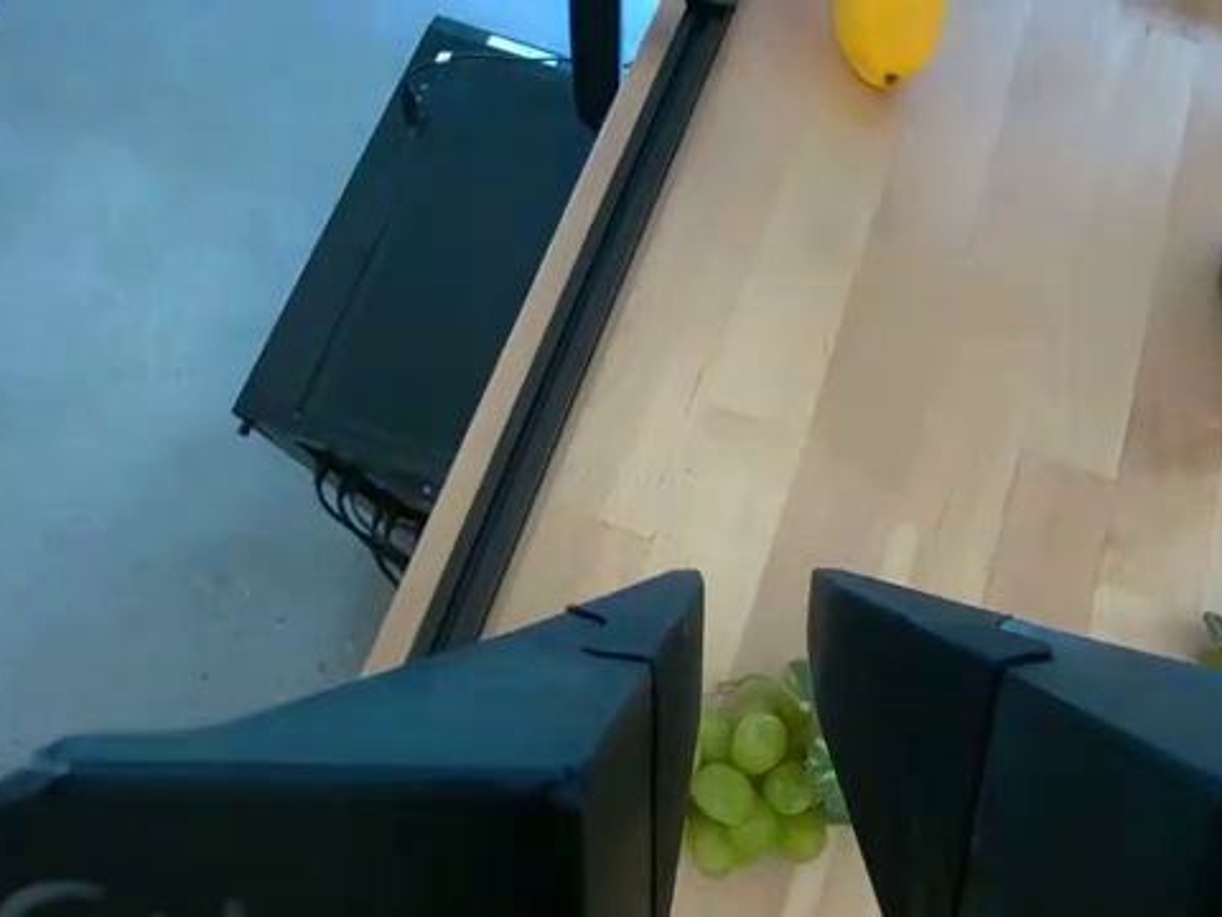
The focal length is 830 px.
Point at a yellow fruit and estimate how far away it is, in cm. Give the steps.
Pixel: (871, 42)
Edge pixels: (838, 43), (935, 43)
Apparent span = 935 - 838 = 97 px
Real span ~ 4.7 cm
Distance = focal length * real span / apparent span = 830 * 4.7 / 97 = 40.2 cm
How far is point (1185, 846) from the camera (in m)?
0.040
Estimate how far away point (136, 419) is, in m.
1.178
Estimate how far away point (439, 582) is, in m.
0.326
